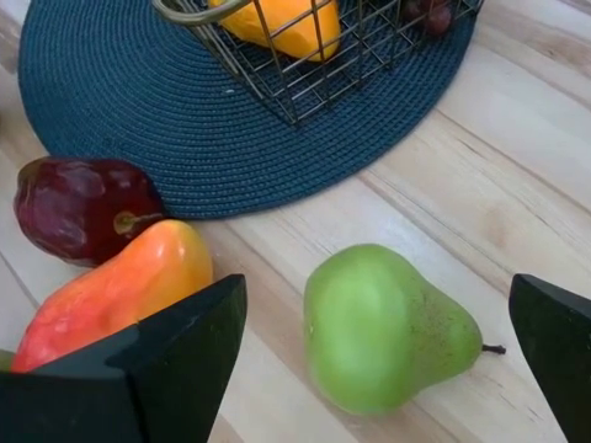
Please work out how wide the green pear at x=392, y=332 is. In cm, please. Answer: About 6.6 cm across.
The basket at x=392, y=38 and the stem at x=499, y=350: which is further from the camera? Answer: The basket, by depth.
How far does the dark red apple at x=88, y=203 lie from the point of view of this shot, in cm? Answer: 21.1 cm.
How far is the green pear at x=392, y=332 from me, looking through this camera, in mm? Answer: It's about 159 mm away.
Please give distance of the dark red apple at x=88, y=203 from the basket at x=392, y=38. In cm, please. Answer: About 20.8 cm apart.
